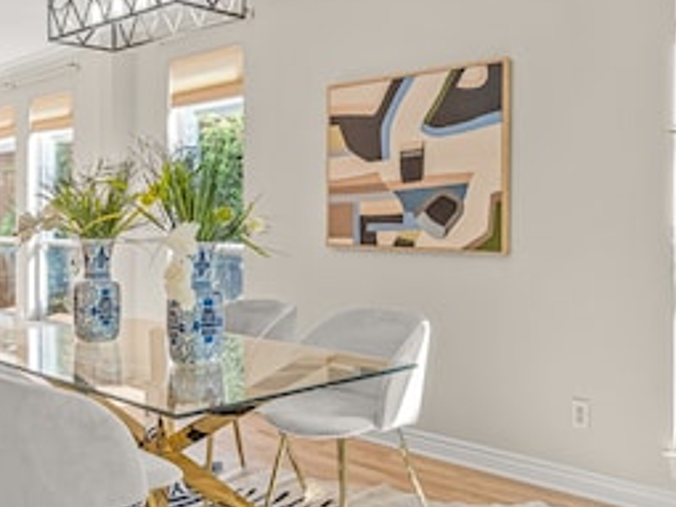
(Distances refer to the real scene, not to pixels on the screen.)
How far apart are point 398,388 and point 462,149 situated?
4.48 feet

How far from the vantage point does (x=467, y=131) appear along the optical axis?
3823 millimetres

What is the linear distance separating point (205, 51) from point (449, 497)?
3237 millimetres

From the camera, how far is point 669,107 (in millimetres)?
3153

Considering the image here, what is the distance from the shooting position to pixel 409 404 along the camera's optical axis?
296 cm

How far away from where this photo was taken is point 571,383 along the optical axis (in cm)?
352

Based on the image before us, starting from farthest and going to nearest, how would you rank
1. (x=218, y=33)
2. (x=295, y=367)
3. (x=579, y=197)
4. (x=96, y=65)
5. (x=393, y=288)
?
(x=96, y=65) > (x=218, y=33) > (x=393, y=288) > (x=579, y=197) > (x=295, y=367)

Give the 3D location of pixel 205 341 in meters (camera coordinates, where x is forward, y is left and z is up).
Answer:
(2.75, 0.41, -0.27)

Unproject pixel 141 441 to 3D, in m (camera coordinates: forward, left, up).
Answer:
(2.70, 0.59, -0.57)

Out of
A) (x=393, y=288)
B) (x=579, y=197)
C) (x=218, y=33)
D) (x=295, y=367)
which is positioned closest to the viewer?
(x=295, y=367)

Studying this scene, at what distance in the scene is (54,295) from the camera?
729cm

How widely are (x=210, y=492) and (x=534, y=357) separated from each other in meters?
1.60

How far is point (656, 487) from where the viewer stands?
10.6 feet

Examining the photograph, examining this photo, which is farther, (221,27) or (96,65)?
(96,65)

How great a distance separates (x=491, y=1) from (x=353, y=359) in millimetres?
1870

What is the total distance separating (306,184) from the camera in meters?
4.71

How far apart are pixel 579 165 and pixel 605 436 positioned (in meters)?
1.08

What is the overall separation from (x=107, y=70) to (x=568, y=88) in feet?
12.6

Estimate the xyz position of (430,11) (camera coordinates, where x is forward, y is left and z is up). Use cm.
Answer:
(401, -44, 113)

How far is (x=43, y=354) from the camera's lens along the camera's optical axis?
2.91 meters

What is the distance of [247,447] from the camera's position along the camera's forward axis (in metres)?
4.33

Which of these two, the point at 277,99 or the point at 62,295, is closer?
the point at 277,99
